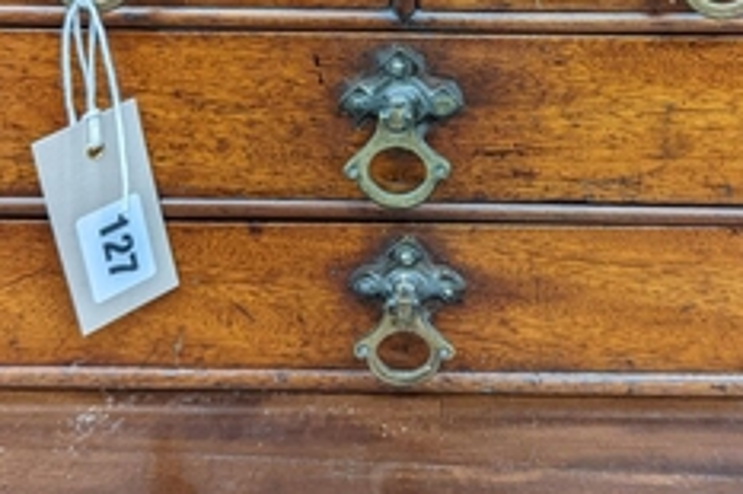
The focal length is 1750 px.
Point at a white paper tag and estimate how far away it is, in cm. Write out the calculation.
Pixel: (106, 221)
Opposite edges: (84, 122), (122, 317)
Apparent size = sqrt((122 - 84)^2 + (317 - 122)^2) = 199 px
Physical size ≈ 6.0 cm
Depth = focal length * physical size / apparent size = 1750 * 6.0 / 199 = 52.8 cm
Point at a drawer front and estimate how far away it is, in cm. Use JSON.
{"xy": [486, 141], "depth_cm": 53.9}
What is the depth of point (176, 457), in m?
0.546
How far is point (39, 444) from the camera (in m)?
0.551
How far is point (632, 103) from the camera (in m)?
0.534
